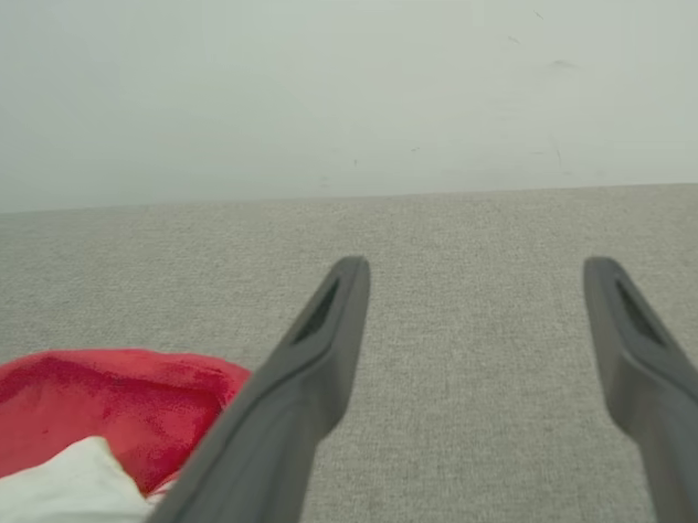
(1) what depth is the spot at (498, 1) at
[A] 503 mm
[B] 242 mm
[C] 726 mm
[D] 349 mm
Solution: A
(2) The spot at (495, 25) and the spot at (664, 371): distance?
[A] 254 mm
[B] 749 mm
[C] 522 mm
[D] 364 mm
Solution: C
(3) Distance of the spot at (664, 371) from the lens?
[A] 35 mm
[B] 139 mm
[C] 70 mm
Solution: C
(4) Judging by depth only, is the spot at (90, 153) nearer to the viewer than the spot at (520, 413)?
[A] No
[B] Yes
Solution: A
